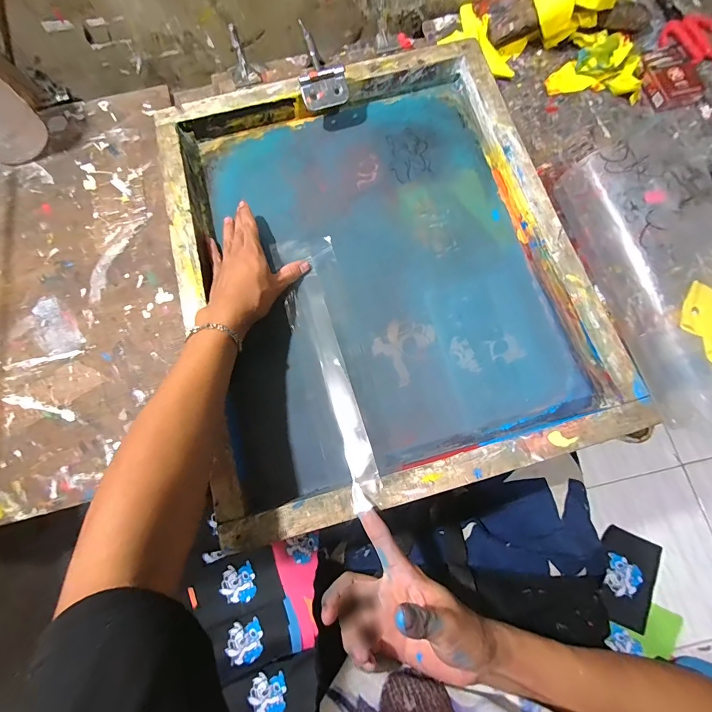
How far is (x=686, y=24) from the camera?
1.769 feet

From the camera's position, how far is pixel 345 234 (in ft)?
1.565

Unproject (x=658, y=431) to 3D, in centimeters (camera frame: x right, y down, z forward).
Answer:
(79.2, 19.8, 95.9)

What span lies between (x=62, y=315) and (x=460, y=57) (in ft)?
2.059

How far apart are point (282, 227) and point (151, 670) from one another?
444mm

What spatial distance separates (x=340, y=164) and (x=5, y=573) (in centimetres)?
101.3

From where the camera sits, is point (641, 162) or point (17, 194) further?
point (17, 194)

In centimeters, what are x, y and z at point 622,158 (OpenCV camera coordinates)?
(28.9, -21.4, 39.8)

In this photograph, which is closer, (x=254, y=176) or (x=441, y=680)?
(x=441, y=680)

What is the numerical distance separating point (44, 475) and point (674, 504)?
51.70 inches

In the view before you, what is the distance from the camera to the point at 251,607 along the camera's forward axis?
0.923 metres

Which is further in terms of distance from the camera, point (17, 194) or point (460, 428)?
point (17, 194)

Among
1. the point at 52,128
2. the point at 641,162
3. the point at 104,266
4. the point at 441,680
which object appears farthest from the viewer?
the point at 52,128

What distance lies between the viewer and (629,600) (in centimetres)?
89.3

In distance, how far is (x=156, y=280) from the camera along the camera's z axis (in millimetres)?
469

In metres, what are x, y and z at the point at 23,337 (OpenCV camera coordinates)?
(-0.410, -0.023, 0.452)

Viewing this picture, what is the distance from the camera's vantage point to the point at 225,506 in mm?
356

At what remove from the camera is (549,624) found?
0.394m

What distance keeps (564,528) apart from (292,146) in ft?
1.960

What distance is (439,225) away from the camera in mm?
479

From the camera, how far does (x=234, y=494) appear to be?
0.363 m

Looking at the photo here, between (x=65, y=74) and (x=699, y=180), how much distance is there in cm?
85.4

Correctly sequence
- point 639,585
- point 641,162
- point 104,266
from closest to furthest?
1. point 641,162
2. point 104,266
3. point 639,585
